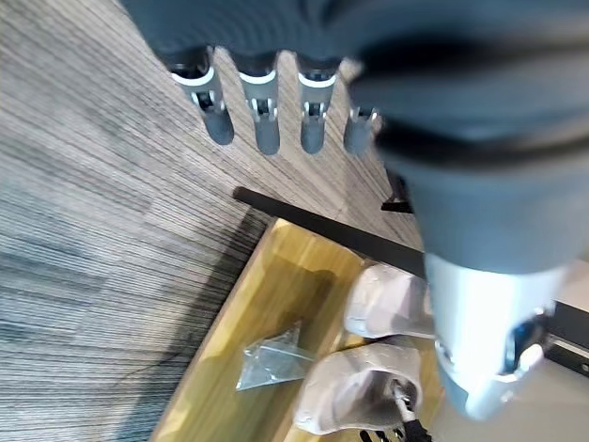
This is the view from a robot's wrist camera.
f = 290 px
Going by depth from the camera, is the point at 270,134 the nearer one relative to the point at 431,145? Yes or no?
no

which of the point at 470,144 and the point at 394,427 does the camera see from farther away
the point at 394,427

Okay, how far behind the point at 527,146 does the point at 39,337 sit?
roughly 32 cm

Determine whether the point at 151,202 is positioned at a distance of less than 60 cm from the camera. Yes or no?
yes

